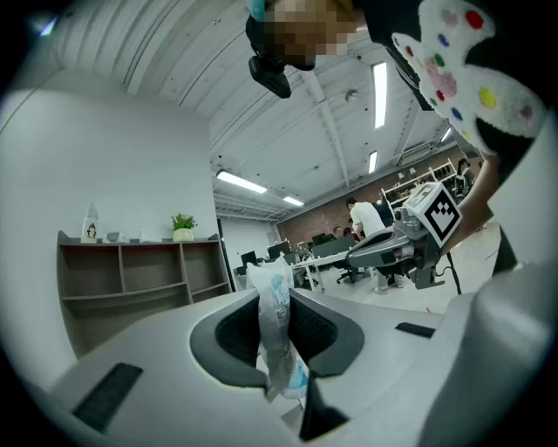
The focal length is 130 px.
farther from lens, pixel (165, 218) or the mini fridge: Not in the image
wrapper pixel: (275, 323)
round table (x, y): Not found
